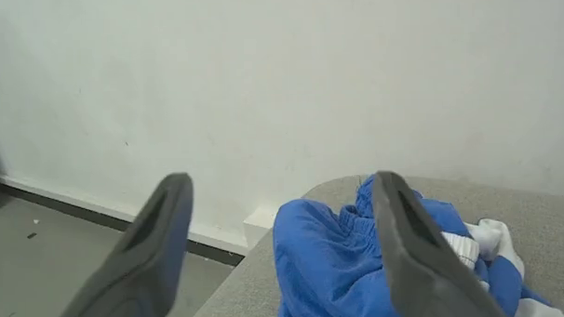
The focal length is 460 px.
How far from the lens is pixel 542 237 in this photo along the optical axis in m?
0.355

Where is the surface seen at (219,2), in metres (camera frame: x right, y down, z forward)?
(-0.094, -0.232, 0.667)

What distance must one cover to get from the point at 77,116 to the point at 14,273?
1.322ft

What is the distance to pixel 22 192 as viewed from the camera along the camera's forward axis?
147.6 centimetres

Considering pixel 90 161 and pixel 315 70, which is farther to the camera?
pixel 90 161

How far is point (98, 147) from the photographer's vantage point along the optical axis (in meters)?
1.099

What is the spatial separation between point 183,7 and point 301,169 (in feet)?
1.063

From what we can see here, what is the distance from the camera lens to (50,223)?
1.347 metres

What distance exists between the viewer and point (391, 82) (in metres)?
0.593

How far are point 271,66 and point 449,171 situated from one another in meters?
0.297

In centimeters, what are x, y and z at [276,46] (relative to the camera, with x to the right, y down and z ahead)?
(-0.8, -16.2, 65.6)

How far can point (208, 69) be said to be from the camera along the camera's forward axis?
0.757 metres

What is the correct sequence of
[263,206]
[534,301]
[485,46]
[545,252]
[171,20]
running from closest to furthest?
[534,301] → [545,252] → [485,46] → [171,20] → [263,206]

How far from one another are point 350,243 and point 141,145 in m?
0.782

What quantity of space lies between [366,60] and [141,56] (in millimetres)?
440

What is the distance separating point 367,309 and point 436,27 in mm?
388

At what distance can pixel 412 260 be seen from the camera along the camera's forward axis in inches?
3.09

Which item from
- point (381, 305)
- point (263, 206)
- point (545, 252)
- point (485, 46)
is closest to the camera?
point (381, 305)

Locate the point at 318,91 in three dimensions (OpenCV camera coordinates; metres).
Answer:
(0.054, -0.098, 0.663)

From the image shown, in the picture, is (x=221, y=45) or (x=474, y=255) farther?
(x=221, y=45)

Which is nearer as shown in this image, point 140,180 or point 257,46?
point 257,46

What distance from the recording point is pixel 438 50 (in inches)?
20.97

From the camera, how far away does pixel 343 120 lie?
26.35 inches
